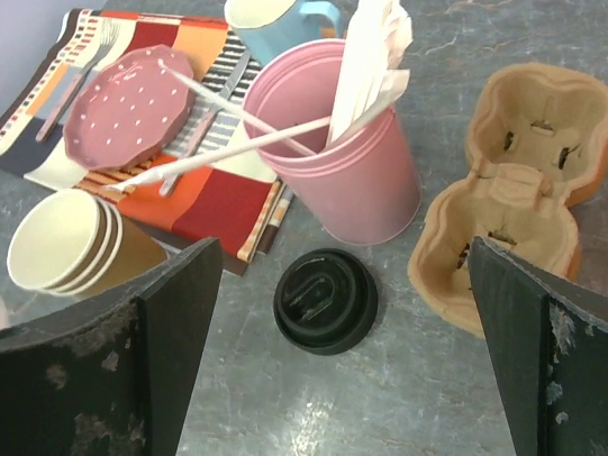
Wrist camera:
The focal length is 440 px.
Operator: What is the depth value of the black lid seen at (x=326, y=292) in metres?
Robot: 0.364
Operator: How far in the gripper's pointing direction does the pink cup seen at (x=361, y=187) lie beyond the fingertips in metres?
Robot: 0.121
Operator: Should the jaws be shifted right to match up with the pink cup seen at (x=361, y=187)? Return a boolean.
Robot: true
Operator: How far must the arm move sideways so the gripper is aligned with the black lid seen at (x=326, y=292) in metres?
Robot: 0.018 to the left
